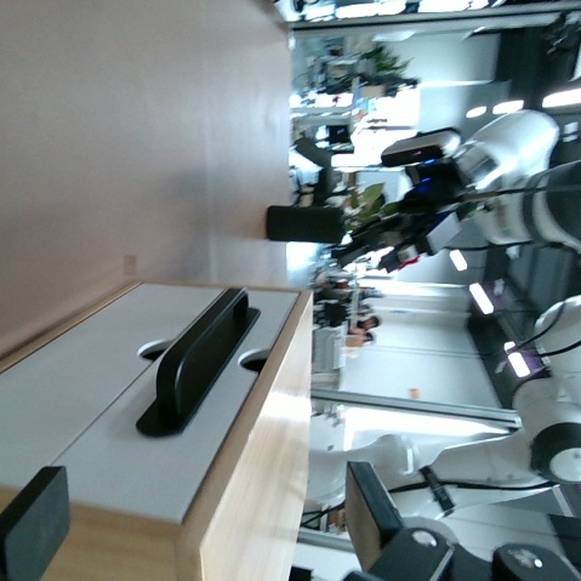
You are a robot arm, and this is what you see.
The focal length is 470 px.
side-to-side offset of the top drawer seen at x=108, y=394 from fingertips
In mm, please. left by 77
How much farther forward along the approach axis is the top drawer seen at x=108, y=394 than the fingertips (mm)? 146
